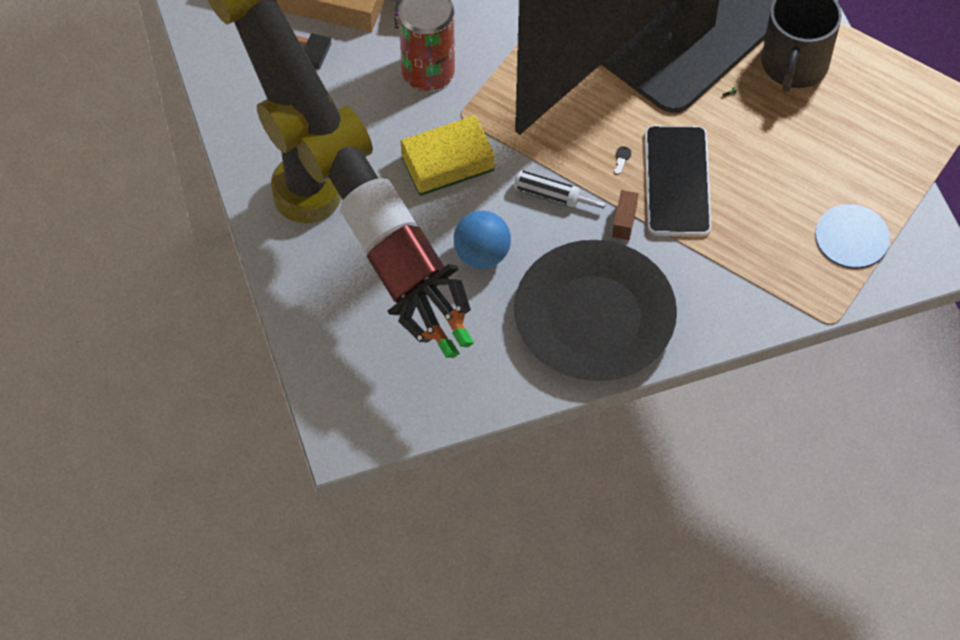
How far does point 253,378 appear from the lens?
315.3 centimetres

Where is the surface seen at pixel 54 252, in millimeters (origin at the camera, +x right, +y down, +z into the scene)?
(-691, -110, 3266)

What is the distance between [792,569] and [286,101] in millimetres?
1208

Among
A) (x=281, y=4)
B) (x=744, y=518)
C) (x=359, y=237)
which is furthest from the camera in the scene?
(x=744, y=518)

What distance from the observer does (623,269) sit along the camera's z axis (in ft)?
7.614

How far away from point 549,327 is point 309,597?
33.80 inches

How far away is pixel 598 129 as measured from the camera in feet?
7.965

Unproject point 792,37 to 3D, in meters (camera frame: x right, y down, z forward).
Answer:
(0.370, -0.334, 2.381)

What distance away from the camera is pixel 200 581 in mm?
2984

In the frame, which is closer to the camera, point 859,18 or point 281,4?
point 281,4

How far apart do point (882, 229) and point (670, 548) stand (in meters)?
0.818

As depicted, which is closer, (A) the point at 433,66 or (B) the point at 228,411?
(A) the point at 433,66

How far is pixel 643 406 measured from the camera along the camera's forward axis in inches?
123.22

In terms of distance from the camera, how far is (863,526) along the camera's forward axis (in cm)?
303.0

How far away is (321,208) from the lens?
7.678 feet

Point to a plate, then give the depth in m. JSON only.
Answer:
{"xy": [595, 310], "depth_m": 2.301}

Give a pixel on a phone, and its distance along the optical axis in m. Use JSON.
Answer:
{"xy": [677, 181], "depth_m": 2.381}

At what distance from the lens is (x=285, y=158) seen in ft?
7.496

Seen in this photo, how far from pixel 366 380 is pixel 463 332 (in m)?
0.150
